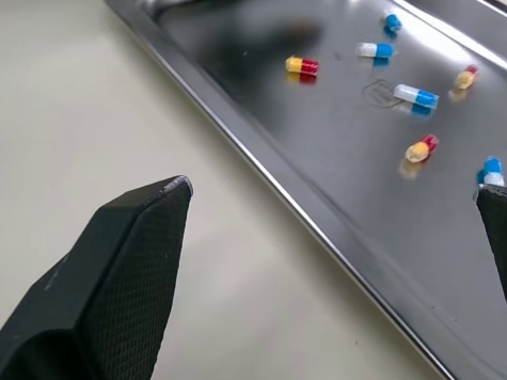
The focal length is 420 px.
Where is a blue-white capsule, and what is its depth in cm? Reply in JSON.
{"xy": [368, 50], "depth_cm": 24.5}
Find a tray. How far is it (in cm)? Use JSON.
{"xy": [221, 11], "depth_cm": 25.9}
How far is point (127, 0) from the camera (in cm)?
21.0
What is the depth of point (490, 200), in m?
0.098
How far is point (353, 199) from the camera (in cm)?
17.3
